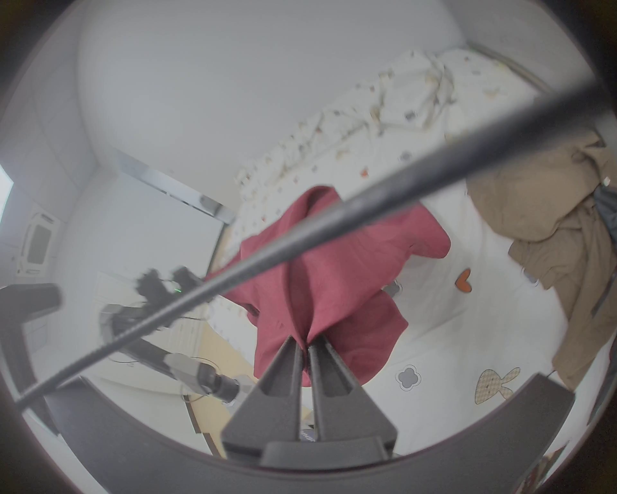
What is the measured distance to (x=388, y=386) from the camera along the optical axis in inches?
9.44

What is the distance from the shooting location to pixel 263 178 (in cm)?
115.6

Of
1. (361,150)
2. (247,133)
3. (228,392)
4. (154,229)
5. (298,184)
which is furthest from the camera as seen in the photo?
(154,229)

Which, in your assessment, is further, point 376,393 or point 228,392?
point 228,392

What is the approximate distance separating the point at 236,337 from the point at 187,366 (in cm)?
34.4

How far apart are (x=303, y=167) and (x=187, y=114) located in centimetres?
122.0

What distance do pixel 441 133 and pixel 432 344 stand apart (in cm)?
51.7

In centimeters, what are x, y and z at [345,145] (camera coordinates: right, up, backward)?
(16.0, 43.1, -63.1)

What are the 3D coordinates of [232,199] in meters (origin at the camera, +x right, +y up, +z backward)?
(-1.030, 0.654, -2.121)

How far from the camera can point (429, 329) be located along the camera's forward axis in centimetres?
23.7

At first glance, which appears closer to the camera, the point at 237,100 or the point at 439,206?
the point at 439,206

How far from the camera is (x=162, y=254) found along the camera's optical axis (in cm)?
233.7

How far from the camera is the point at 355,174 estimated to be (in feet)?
1.729

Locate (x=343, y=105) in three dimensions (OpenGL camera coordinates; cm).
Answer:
(16.1, 64.3, -60.3)

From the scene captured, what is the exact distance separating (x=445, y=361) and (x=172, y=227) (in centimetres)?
364.3

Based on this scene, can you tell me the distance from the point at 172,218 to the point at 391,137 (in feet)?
11.510

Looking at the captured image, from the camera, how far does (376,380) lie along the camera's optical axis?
26.1cm

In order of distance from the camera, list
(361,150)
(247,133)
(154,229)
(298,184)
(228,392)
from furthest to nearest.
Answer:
(154,229), (247,133), (298,184), (361,150), (228,392)

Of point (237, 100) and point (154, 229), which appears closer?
point (237, 100)

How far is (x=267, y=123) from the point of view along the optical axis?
41.28 inches

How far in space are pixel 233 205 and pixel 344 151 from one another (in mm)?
2040

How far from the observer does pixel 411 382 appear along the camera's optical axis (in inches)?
8.53

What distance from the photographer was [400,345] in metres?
0.262
